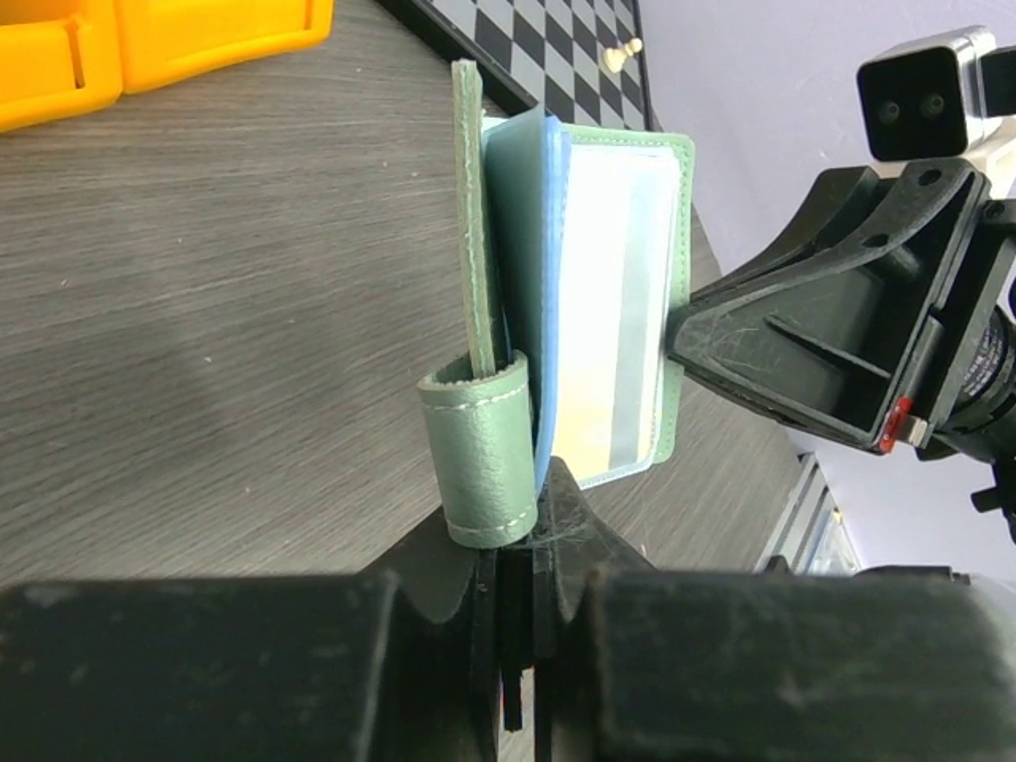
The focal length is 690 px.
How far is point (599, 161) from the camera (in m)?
0.168
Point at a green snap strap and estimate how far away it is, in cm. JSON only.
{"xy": [478, 408], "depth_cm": 8.7}
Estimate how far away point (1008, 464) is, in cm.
30.0
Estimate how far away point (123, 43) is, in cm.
22.8
